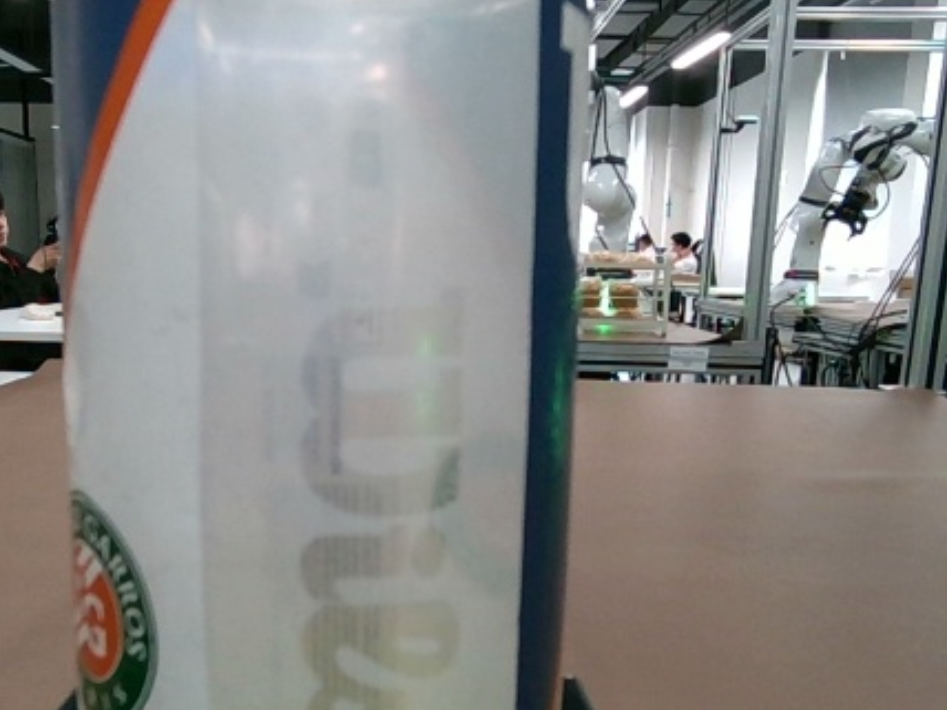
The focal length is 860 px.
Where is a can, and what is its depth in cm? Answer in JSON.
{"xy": [324, 71], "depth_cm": 8.9}
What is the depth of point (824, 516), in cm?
57.3
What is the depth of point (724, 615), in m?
0.410
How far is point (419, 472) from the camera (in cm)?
9.9
